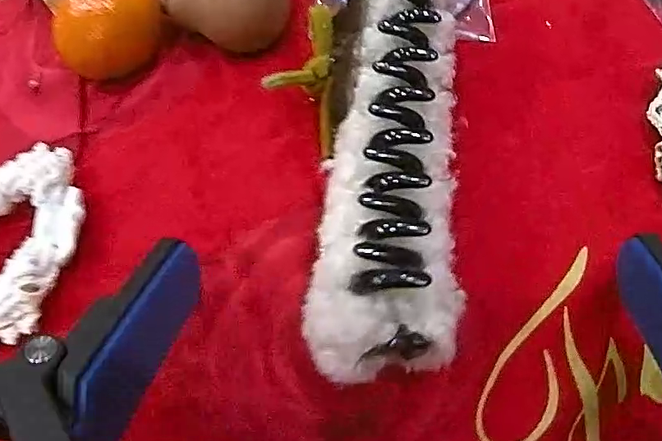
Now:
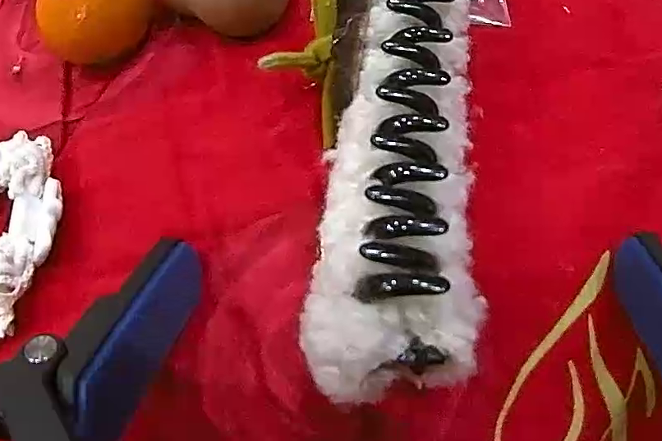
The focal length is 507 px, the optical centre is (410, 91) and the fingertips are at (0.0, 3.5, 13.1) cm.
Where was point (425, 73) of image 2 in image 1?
[412, 90]
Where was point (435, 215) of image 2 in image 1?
[420, 218]
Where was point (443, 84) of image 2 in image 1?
[429, 100]
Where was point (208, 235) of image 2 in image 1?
[218, 237]
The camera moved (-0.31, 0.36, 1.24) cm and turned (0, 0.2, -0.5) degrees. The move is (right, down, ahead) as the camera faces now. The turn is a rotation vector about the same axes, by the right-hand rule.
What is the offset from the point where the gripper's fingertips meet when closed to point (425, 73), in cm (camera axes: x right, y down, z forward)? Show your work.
Match in image 1: (412, 90)
Lens distortion: small
Corrected for the turn = (412, 90) rotated by (0, -0.2, 0.5) degrees = (410, 90)
Disparity in y = 90 - 73 = 17 px
Pixels from centre = 90 - 91 = -1 px
Depth = (focal length * move down - pixels from centre * move ahead) / disparity = (507 * 0.36 - (-1) * 1.24) / 17 = (182.52 - (-1.24)) / 17 = 183.76 / 17 = 10.8 cm
Right of the camera = (x - centre x) * depth / focal length = (425 - 410) * 10.8 / 507 = 0.3 cm
Down from the camera = (y - centre y) * depth / focal length = (73 - 91) * 10.8 / 507 = -0.4 cm
Offset = (right, down, depth) - fingertips = (0.3, -0.4, 10.8) - (0.0, 3.5, 13.1) = (0.3, -3.9, -2.3) cm
Between the fingers? no
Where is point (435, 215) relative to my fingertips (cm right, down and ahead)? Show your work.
Match in image 1: (420, 218)
Lens distortion: small
Corrected for the turn = (420, 218) rotated by (0, -0.2, 0.5) degrees = (417, 218)
Disparity in x = 417 - 435 = -18 px
Pixels from centre = 417 - 410 = 7 px
Depth = (focal length * move right - pixels from centre * move ahead) / disparity = (507 * (-0.31) - 7 * 1.24) / (-18) = (-157.17 - 8.68) / (-18) = -165.85 / (-18) = 9.2 cm
Right of the camera = (x - centre x) * depth / focal length = (435 - 410) * 9.2 / 507 = 0.5 cm
Down from the camera = (y - centre y) * depth / focal length = (215 - 91) * 9.2 / 507 = 2.3 cm
Offset = (right, down, depth) - fingertips = (0.5, 2.3, 9.2) - (0.0, 3.5, 13.1) = (0.5, -1.2, -3.9) cm
Between the fingers? no
